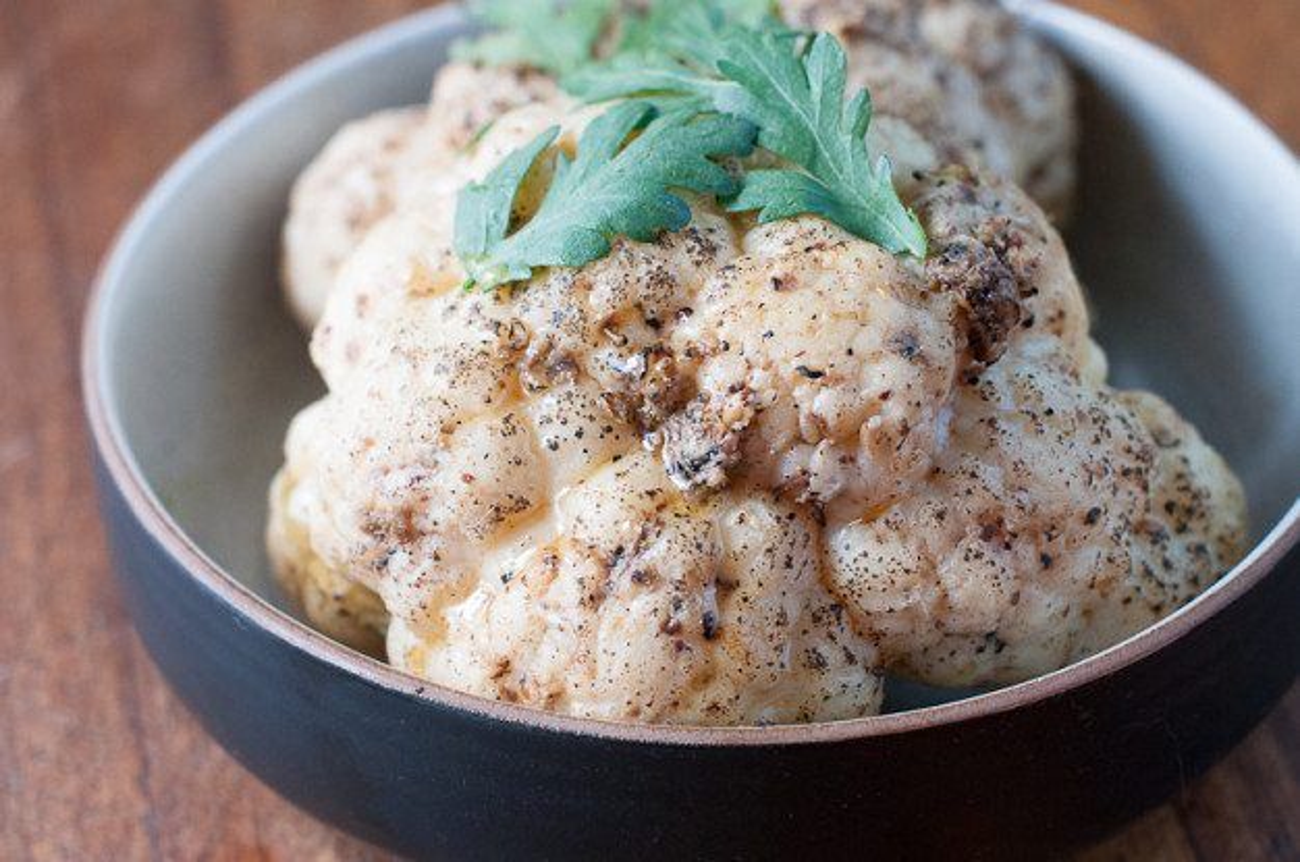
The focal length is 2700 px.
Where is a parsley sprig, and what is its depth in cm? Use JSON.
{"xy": [781, 121], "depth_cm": 38.9}
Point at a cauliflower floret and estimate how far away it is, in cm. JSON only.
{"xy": [736, 468], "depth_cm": 36.7}
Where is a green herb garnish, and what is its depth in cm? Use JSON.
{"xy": [597, 192], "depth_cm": 38.0}
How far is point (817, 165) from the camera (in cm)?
38.5
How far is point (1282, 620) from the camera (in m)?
0.383
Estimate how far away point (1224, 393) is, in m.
0.474
